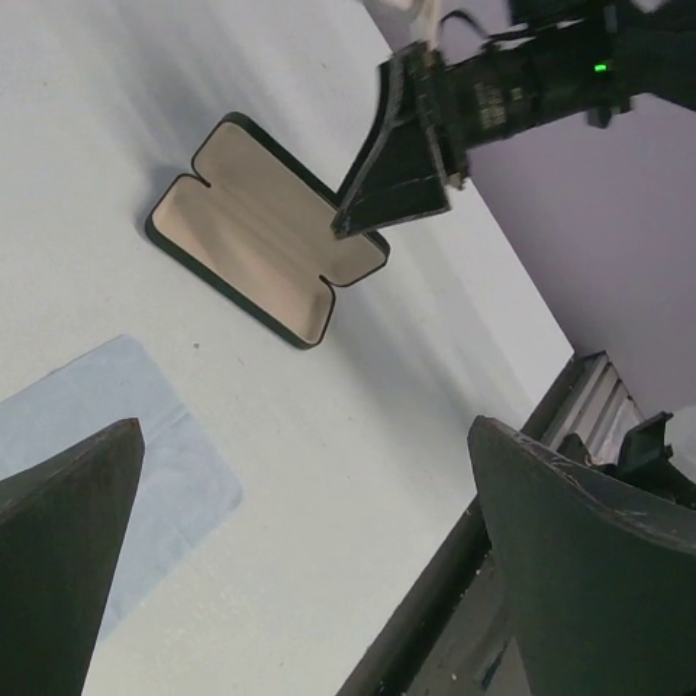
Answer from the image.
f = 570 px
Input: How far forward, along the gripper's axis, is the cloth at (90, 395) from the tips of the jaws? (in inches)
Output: 4.6
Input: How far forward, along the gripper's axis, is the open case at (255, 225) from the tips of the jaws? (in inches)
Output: 11.7
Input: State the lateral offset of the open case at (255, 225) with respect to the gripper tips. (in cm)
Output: left 4.1
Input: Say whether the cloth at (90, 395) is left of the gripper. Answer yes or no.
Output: Yes.
